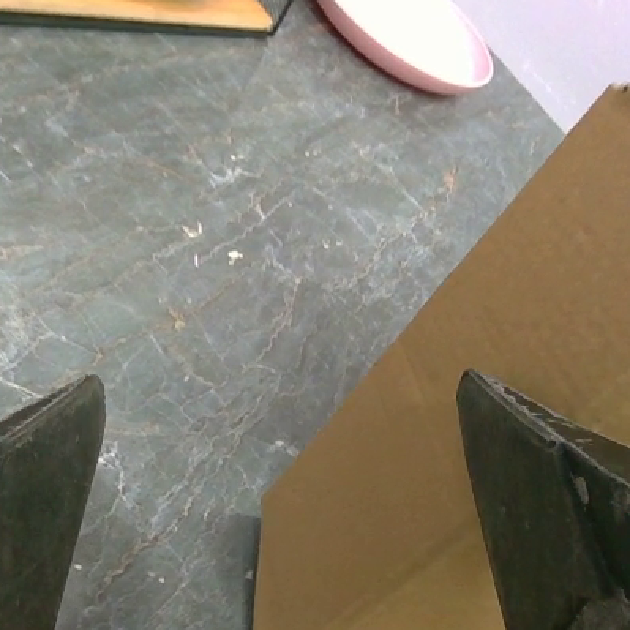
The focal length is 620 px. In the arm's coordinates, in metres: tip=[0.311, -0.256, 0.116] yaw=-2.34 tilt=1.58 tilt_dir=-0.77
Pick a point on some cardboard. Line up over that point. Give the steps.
Cardboard: pixel (621, 296)
Spot straight below the gripper: (149, 534)
Offset right in the image ≈ 0.045 m
Offset up in the image ≈ 0.001 m
Image right, in the arm's axes = (cos(yaw), sin(yaw)) = (cos(-2.34), sin(-2.34)) = (-0.696, -0.718)
Image up, in the arm's axes = (-sin(yaw), cos(yaw)) = (0.718, -0.696)
Move = offset right · image right + offset up · image up = 0.045 · (-0.696, -0.718) + 0.001 · (0.718, -0.696) = (-0.031, -0.033) m
New position = tip + move = (0.311, -0.256) + (-0.031, -0.033) = (0.280, -0.289) m
Length of the move = √((-0.031)² + (-0.033)²) = 0.045 m
Already lined up (within 0.02 m)? 0.045 ≥ 0.02, so no
